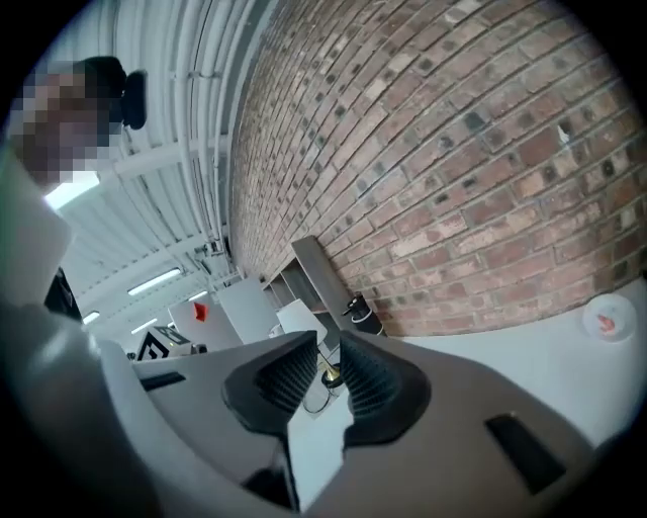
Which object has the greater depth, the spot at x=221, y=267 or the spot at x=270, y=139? The spot at x=221, y=267 is further.
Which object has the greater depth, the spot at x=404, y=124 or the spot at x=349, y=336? The spot at x=404, y=124 is further.
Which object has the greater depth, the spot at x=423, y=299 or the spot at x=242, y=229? The spot at x=242, y=229 is further.
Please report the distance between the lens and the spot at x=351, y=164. Depth: 43.3 centimeters.
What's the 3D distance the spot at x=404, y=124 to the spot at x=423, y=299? About 50.0 centimeters apart.
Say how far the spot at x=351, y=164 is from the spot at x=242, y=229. They're about 170.4 centimeters apart.
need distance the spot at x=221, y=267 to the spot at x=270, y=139 ~353.5 centimeters
